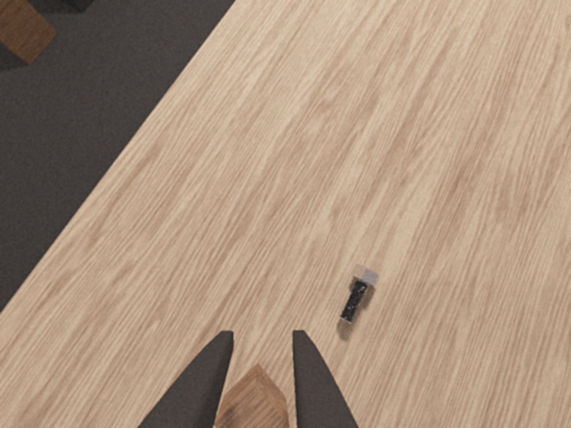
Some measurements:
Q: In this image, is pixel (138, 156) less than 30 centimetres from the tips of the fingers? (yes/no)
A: yes
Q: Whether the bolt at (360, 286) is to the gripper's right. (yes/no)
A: yes
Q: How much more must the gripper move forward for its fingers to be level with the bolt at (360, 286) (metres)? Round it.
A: 0.07 metres
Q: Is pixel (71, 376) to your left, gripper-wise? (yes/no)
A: yes
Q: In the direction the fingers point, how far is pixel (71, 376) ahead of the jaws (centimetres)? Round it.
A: 5 centimetres
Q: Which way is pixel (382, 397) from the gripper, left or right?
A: right
